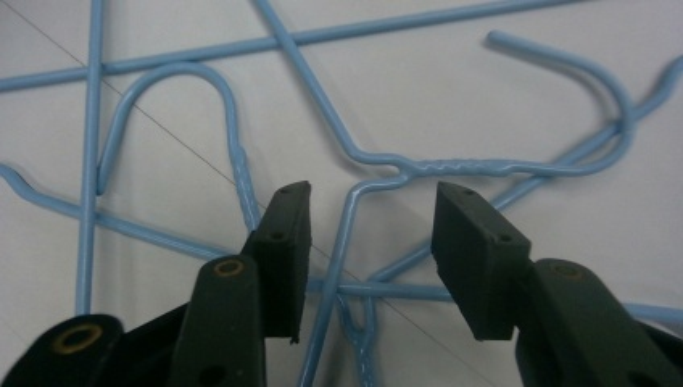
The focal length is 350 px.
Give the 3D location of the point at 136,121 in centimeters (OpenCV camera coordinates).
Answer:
(-8.2, -2.9, 14.0)

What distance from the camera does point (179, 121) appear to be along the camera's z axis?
0.139 m

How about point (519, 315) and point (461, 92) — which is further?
point (461, 92)

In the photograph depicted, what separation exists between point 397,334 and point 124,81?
146 mm

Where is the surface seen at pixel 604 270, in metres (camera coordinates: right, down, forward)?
(0.093, 0.027, 0.122)

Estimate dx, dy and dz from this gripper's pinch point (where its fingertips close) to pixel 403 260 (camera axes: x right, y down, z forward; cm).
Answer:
(1.4, 1.8, 1.3)

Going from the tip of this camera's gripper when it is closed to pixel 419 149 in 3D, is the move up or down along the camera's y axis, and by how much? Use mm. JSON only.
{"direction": "up", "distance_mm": 23}

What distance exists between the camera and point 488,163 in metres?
0.128

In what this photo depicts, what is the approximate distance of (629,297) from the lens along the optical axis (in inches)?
4.72

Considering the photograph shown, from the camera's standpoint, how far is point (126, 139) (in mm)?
139

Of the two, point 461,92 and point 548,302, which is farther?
point 461,92

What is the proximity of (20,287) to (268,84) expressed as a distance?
12.1 centimetres

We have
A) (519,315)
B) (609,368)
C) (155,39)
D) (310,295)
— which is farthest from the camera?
(155,39)

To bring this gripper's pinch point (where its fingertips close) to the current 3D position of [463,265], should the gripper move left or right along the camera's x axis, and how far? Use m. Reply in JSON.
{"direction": "right", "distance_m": 0.020}

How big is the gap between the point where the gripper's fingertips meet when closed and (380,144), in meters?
0.033

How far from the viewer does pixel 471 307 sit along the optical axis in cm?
7.8

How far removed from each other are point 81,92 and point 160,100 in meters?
0.034

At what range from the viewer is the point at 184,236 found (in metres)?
0.131

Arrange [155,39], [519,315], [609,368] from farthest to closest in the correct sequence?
1. [155,39]
2. [519,315]
3. [609,368]

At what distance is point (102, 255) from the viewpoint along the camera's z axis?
13.2 cm

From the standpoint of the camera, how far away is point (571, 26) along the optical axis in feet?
0.451

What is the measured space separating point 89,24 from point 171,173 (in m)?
0.077

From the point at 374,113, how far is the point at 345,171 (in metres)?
0.025

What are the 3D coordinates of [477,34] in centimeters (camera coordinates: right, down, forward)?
(5.5, -6.3, 13.9)

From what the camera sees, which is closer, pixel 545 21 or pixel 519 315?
pixel 519 315

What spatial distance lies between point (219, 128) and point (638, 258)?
0.160m

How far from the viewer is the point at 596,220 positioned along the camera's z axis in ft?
0.409
